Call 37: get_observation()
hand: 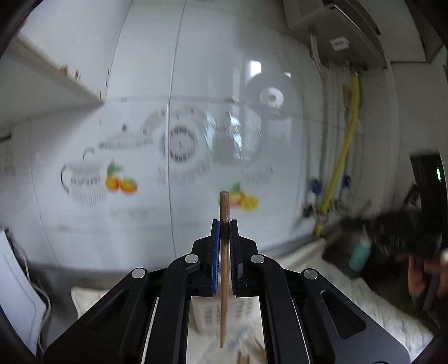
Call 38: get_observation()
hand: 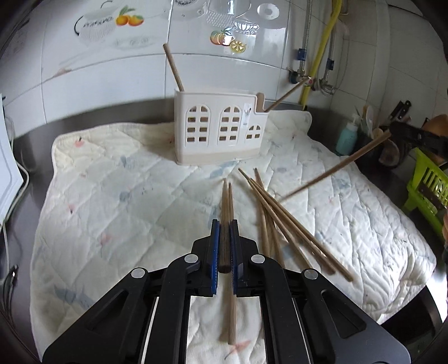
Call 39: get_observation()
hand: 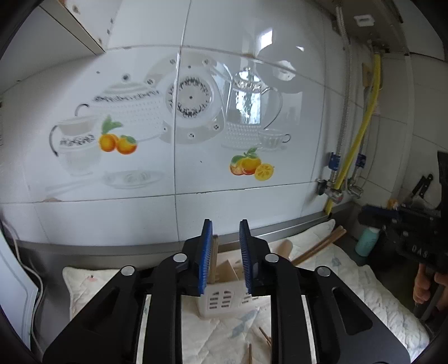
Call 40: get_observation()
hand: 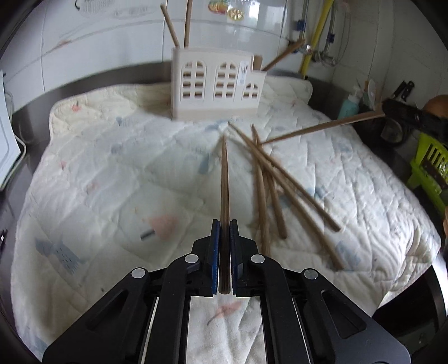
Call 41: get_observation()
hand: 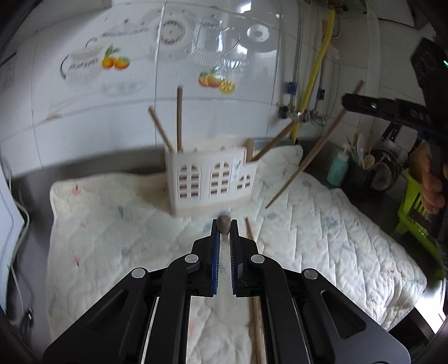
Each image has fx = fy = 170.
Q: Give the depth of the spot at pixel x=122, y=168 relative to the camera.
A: Approximately 13.5 inches.
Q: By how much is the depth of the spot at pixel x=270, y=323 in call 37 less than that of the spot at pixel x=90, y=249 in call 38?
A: 4.4 inches.
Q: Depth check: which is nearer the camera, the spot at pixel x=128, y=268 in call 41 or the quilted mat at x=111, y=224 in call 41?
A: The spot at pixel x=128, y=268 in call 41.
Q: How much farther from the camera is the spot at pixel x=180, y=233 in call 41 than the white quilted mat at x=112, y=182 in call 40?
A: 5.1 inches.
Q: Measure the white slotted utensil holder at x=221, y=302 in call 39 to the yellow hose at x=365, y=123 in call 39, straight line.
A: Approximately 20.6 inches.
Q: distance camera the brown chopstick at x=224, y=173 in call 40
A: Approximately 7.6 inches.
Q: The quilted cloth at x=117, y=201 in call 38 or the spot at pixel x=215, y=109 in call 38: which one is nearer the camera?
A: The quilted cloth at x=117, y=201 in call 38.
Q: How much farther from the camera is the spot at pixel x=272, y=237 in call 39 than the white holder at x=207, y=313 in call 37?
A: 6.0 inches.
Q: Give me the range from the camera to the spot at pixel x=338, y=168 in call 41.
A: Approximately 20.6 inches.
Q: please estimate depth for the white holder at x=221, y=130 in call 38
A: Approximately 12.4 inches.
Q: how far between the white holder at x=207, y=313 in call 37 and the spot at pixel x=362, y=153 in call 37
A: Approximately 27.5 inches.
